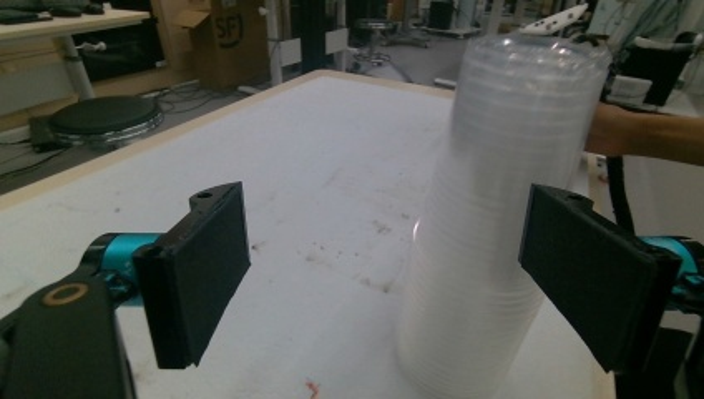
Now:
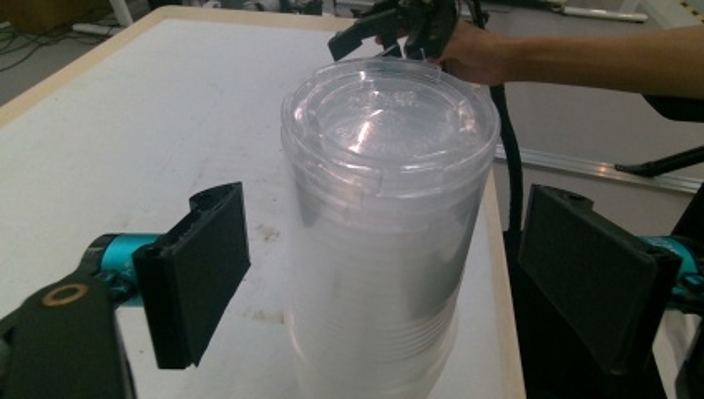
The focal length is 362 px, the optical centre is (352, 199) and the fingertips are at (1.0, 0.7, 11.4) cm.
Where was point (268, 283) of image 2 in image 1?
[376, 261]
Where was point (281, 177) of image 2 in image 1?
[399, 190]
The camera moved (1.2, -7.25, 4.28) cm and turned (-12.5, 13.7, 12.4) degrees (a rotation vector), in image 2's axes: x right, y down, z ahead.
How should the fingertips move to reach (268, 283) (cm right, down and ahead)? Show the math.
In image 1: (376, 261)
Lens distortion: small
Corrected for the turn = (376, 261) rotated by (12.5, -13.7, -12.4) degrees = (294, 185)
Disparity in y = 185 − 283 = -98 px
Pixels from centre = 185 − 199 = -14 px
Depth = (focal length × move down − pixels from centre × move ahead) / disparity = (362 × (-7.25) − (-14) × 4.28) / (-98) = (-2624.5 − (-59.92)) / (-98) = -2564.58 / (-98) = 26.2 cm
Right of the camera = (x − centre x) × depth / focal length = (268 − 352) × 26.2 / 362 = -6.1 cm
Down from the camera = (y − centre y) × depth / focal length = (283 − 199) × 26.2 / 362 = 6.1 cm
Offset = (right, down, depth) − fingertips = (-6.1, 6.1, 26.2) − (1.0, 0.7, 11.4) = (-7.1, 5.4, 14.8) cm
Between the fingers? no
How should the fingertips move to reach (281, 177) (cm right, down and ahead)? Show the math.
In image 1: (399, 190)
Lens distortion: small
Corrected for the turn = (399, 190) rotated by (12.5, -13.7, -12.4) degrees = (301, 109)
Disparity in y = 109 − 177 = -68 px
Pixels from centre = 109 − 199 = -90 px
Depth = (focal length × move down − pixels from centre × move ahead) / disparity = (362 × (-7.25) − (-90) × 4.28) / (-68) = (-2624.5 − (-385.2)) / (-68) = -2239.3 / (-68) = 32.9 cm
Right of the camera = (x − centre x) × depth / focal length = (281 − 352) × 32.9 / 362 = -6.5 cm
Down from the camera = (y − centre y) × depth / focal length = (177 − 199) × 32.9 / 362 = -2.0 cm
Offset = (right, down, depth) − fingertips = (-6.5, -2.0, 32.9) − (1.0, 0.7, 11.4) = (-7.5, -2.7, 21.5) cm
Between the fingers? no
